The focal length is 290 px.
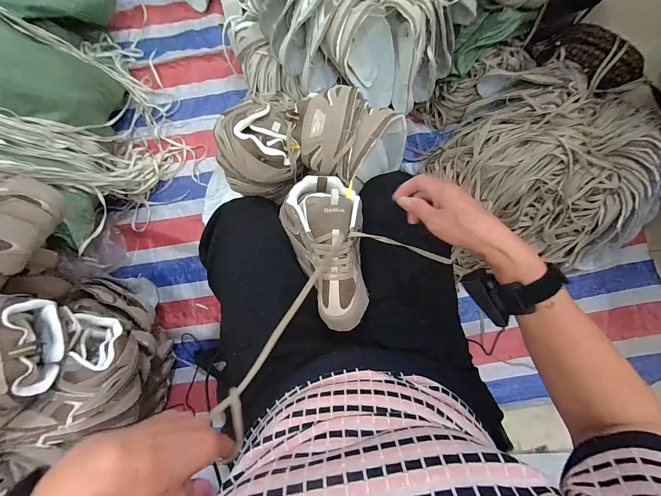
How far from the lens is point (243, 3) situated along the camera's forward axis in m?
0.706

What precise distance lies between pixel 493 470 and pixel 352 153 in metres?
0.397

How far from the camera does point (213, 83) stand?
834 mm

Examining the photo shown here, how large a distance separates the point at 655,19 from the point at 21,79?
58.97 inches

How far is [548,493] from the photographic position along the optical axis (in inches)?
7.31

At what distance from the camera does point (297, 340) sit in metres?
0.445

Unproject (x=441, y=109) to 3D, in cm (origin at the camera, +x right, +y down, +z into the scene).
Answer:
(29.2, -36.5, 76.2)

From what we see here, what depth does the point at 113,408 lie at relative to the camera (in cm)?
48.0

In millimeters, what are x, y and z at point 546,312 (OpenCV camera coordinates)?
(211, 62, 283)

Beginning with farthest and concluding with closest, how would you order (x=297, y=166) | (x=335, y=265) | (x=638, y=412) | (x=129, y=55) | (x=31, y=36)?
1. (x=129, y=55)
2. (x=31, y=36)
3. (x=297, y=166)
4. (x=335, y=265)
5. (x=638, y=412)

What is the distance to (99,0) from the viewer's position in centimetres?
76.4

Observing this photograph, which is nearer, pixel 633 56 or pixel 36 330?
pixel 36 330

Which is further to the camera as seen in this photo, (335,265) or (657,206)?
(657,206)

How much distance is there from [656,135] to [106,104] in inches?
49.29

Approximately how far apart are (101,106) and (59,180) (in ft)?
0.739

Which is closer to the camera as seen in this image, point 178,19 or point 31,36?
point 31,36

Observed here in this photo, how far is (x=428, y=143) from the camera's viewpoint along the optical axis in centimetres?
77.7

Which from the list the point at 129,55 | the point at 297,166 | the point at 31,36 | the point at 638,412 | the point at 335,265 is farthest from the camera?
the point at 129,55

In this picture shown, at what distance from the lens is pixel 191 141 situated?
83.2cm

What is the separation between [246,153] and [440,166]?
416 mm

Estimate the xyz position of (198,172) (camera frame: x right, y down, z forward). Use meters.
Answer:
(-0.379, -0.218, 0.834)

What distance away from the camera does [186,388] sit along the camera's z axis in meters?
0.761

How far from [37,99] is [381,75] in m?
0.742
